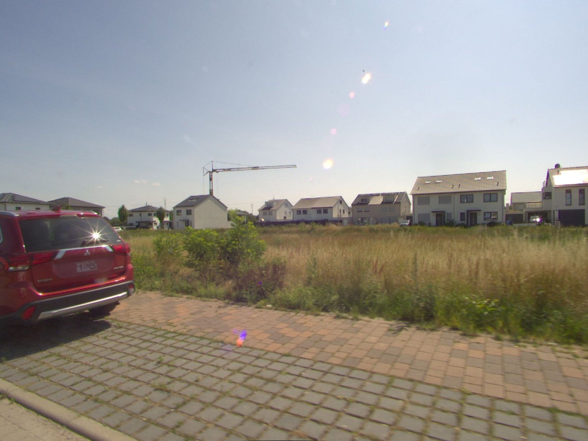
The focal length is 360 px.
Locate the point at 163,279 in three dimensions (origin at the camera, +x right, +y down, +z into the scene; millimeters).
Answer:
(-2934, 1288, 8001)

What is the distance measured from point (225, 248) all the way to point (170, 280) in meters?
1.46

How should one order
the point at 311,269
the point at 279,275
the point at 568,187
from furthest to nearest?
the point at 568,187
the point at 311,269
the point at 279,275

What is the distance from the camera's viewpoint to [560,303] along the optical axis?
15.9ft

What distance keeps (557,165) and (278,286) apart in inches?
2728

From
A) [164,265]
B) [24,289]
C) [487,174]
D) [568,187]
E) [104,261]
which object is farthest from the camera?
[487,174]

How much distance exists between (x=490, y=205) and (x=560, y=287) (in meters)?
60.8

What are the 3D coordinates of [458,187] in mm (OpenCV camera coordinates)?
(27914, -5363, 62280)

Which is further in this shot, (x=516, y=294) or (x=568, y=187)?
(x=568, y=187)

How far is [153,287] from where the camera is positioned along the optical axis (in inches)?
300

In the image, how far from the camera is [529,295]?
4895mm

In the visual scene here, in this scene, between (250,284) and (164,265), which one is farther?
(164,265)

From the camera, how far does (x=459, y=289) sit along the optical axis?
17.5ft

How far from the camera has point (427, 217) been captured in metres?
63.6

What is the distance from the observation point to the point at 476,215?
5998cm

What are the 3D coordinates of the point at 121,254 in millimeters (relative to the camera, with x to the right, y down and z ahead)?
(-2492, 474, 5104)

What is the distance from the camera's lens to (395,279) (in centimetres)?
623

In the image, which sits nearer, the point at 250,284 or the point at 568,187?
the point at 250,284

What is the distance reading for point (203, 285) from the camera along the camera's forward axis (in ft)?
24.0

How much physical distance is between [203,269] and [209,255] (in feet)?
3.22

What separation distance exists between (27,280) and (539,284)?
21.1 feet

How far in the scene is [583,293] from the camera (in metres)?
5.16

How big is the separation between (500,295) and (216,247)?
6.25 metres
